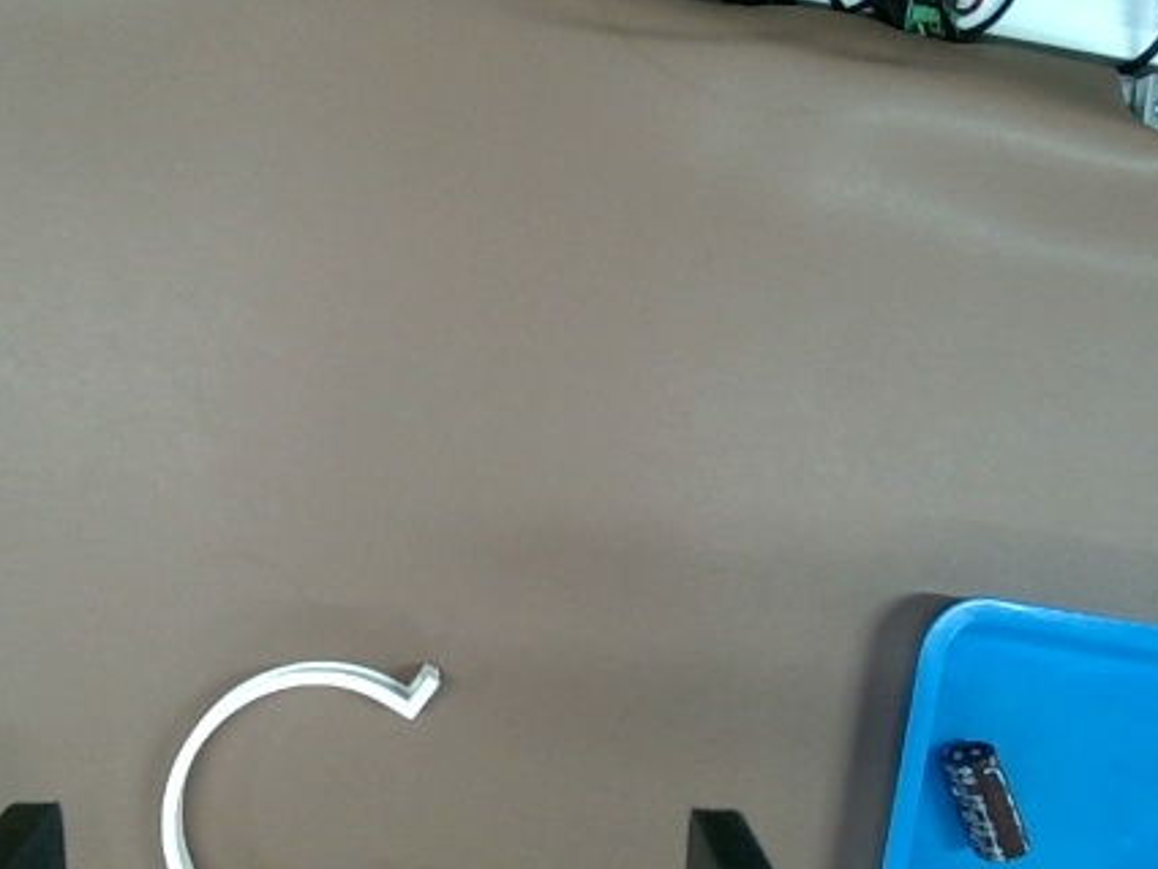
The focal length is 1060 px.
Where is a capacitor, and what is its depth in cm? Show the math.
Location: (974, 775)
Opposite edges: (962, 741), (1006, 858)
Size in pixels = sqrt((1006 - 962)**2 + (858 - 741)**2) = 125 px
Actual size ~ 6.6 cm
Distance from the camera = focal length * actual size / size in pixels = 1060 * 6.6 / 125 = 56.0 cm
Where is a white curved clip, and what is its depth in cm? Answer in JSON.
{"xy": [382, 687], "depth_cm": 56.1}
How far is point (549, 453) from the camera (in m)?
0.59
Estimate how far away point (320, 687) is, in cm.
58.0
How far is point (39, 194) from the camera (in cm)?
56.5
